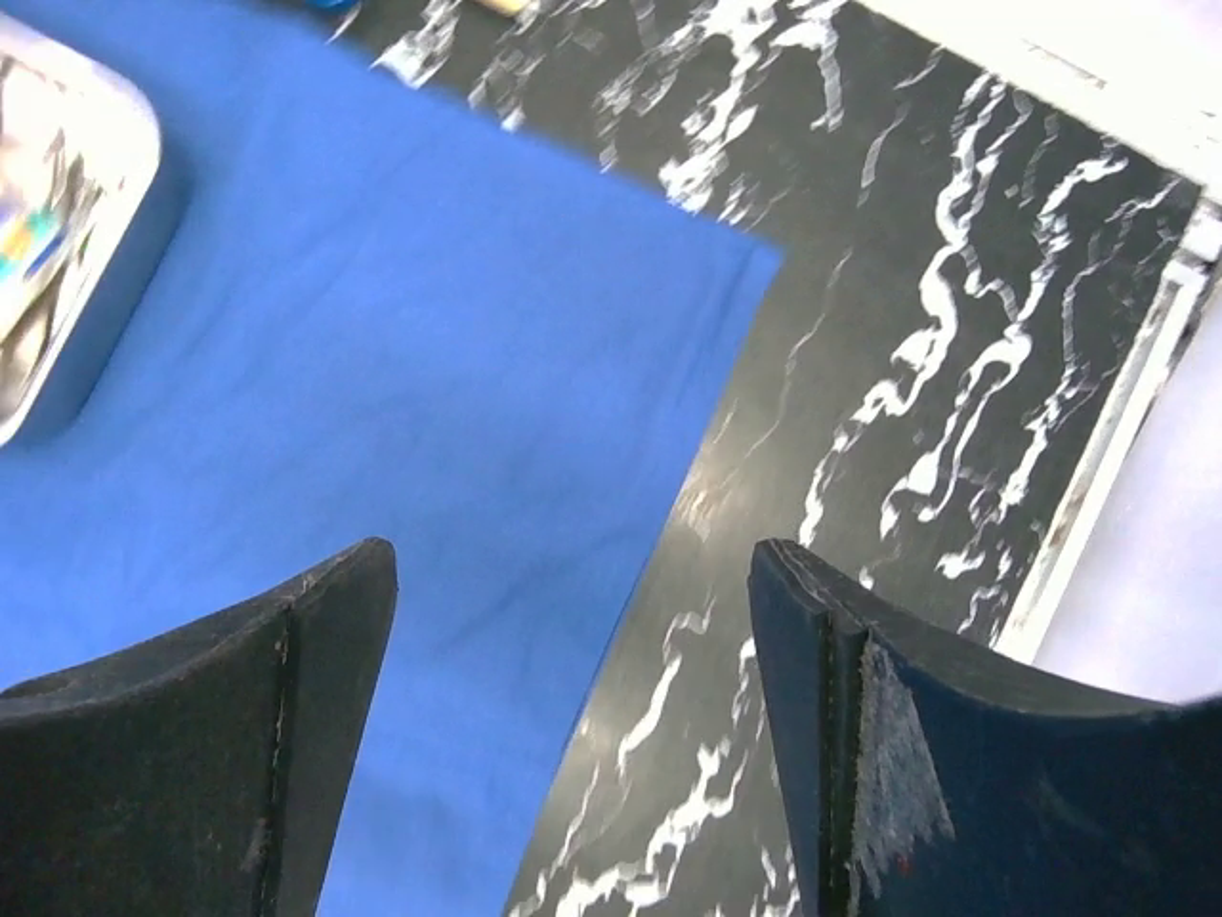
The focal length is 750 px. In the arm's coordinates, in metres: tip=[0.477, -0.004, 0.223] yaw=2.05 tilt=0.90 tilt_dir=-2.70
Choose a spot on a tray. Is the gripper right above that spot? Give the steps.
Tray: pixel (60, 232)
Where the gripper would land: (560, 508)
Error right in the picture: about -0.215 m
Error up in the picture: about 0.117 m
Picture right, in the arm's axes = (cos(yaw), sin(yaw)) = (cos(2.05), sin(2.05)) = (-0.461, 0.887)
Picture up, in the arm's axes = (-sin(yaw), cos(yaw)) = (-0.887, -0.461)
Move = error right * picture right + error up * picture up = -0.215 * (-0.461, 0.887) + 0.117 * (-0.887, -0.461) = (-0.005, -0.245) m
Goal = tip + move = (0.477, -0.004) + (-0.005, -0.245) = (0.472, -0.249) m
Distance to move = sqrt((-0.005)^2 + (-0.245)^2) = 0.245 m
Lined up (within 0.02 m)? 0.245 >= 0.02, so no
